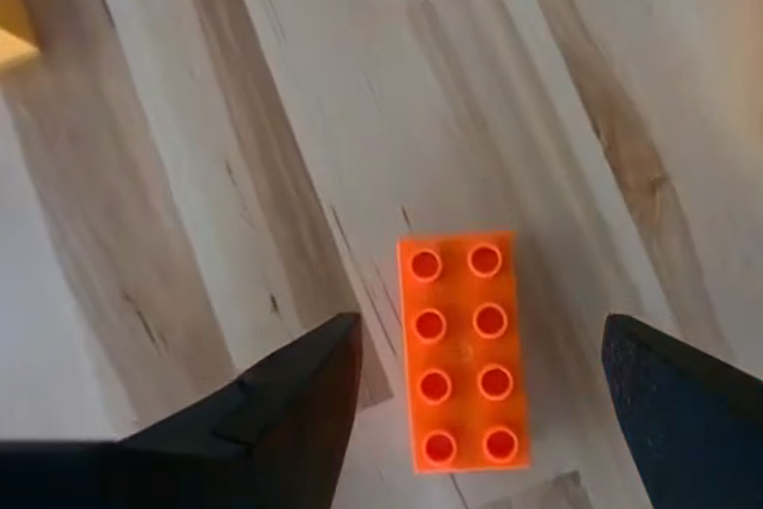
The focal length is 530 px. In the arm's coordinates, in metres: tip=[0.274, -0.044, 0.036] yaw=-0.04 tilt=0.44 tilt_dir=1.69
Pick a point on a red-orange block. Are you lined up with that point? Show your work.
Red-orange block: at (465, 351)
Where the gripper would land: (492, 335)
Gap right in the picture ≈ -0.006 m
Gap up in the picture ≈ -0.004 m
Picture right, in the arm's axes = (cos(yaw), sin(yaw)) = (cos(-0.04), sin(-0.04)) = (0.999, -0.040)
Picture up, in the arm's axes = (-sin(yaw), cos(yaw)) = (0.040, 0.999)
Move = gap right × picture right + gap up × picture up = -0.006 × (0.999, -0.040) + (-0.004) × (0.040, 0.999) = (-0.006, -0.004) m
Goal = tip + move = (0.274, -0.044) + (-0.006, -0.004) = (0.268, -0.048) m
Length of the move = √((-0.006)² + (-0.004)²) = 0.007 m
Lined up (within 0.02 m)? 0.007 < 0.02, so yes
